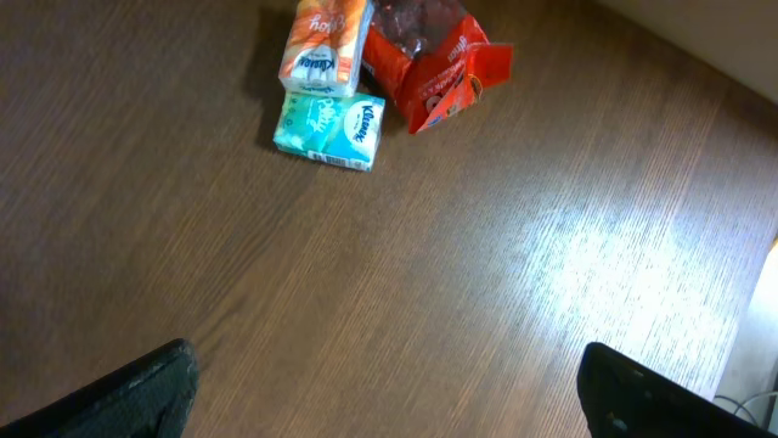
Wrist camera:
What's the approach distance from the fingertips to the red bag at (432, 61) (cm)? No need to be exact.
24 cm
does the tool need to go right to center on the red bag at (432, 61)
yes
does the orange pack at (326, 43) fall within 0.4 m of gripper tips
yes
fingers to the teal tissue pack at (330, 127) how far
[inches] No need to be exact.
9 in
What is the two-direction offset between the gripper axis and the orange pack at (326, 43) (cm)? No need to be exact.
left 4 cm / up 7 cm
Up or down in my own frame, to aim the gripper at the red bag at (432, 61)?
up
